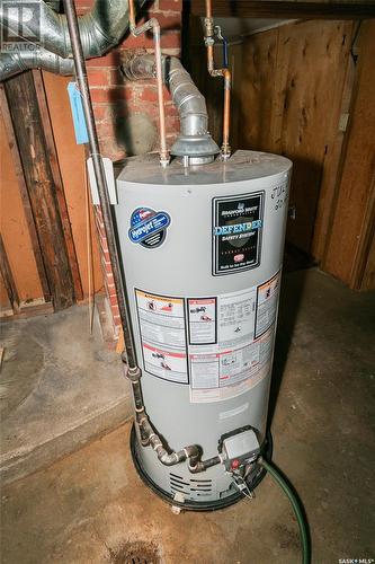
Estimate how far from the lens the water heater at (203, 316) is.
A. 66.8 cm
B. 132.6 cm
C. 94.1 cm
B
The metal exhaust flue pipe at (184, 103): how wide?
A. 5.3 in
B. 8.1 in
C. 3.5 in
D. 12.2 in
C
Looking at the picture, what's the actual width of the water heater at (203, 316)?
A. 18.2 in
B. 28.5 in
A
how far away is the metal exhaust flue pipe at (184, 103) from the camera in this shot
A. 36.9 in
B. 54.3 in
B
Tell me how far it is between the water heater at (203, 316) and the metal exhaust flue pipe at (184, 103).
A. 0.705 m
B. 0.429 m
A
